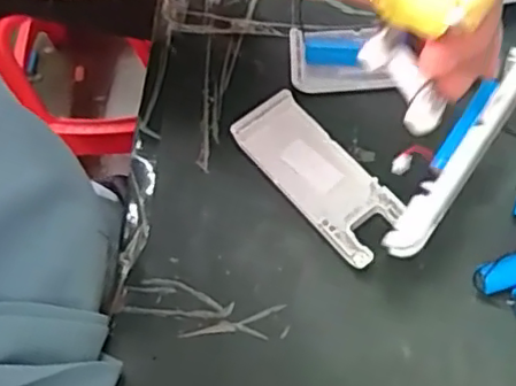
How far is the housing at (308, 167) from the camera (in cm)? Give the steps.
Edges: (235, 122), (373, 261)
Actual span ≈ 10.1 cm
Span in the image = √((373 - 235)² + (261 - 122)²) = 196 px
Focal length ≈ 690 px
Distance = focal length × actual span / span in the image = 690 × 10.1 / 196 = 35.6 cm
